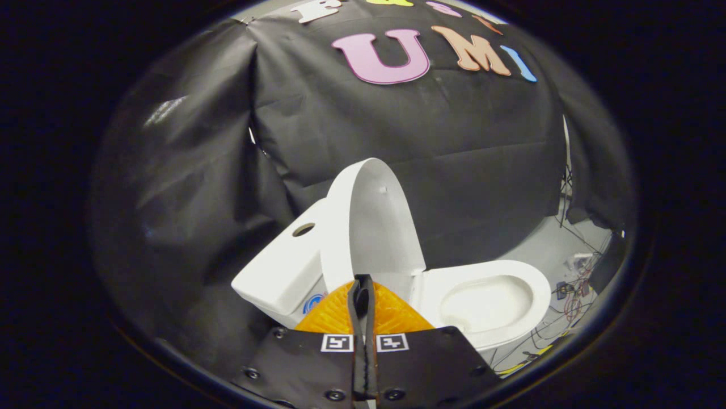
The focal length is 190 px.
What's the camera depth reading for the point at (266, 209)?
~442 mm.

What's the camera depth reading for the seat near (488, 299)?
~382 mm.

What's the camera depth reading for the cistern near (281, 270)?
~209 mm.

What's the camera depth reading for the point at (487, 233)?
~714 mm.

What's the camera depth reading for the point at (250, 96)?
~402 mm.

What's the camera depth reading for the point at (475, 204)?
~642 mm.

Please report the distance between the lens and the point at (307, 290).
~199 mm.

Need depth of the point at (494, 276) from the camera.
~380 mm.

